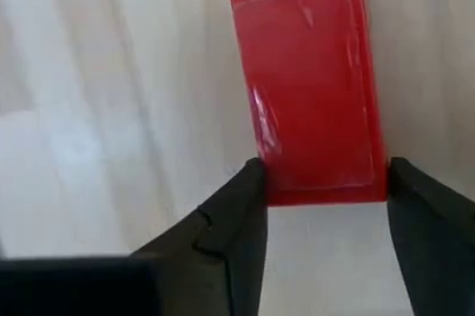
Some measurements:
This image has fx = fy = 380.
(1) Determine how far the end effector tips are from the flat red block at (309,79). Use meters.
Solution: 0.033
